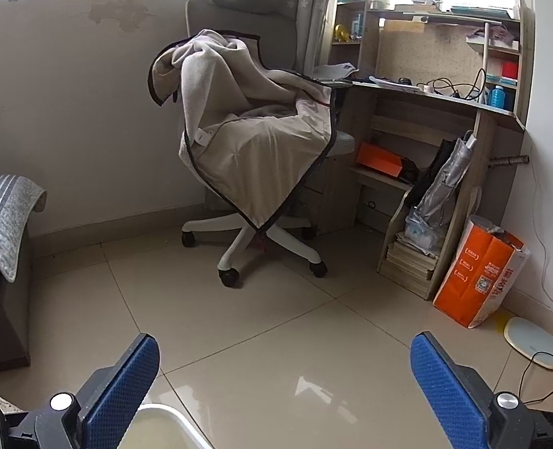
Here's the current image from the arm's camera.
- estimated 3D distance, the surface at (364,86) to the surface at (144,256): 103 cm
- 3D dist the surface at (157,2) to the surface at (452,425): 138 cm
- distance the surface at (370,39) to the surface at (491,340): 146 cm
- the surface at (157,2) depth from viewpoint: 92 cm
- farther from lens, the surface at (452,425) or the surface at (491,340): the surface at (491,340)
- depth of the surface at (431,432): 52 cm
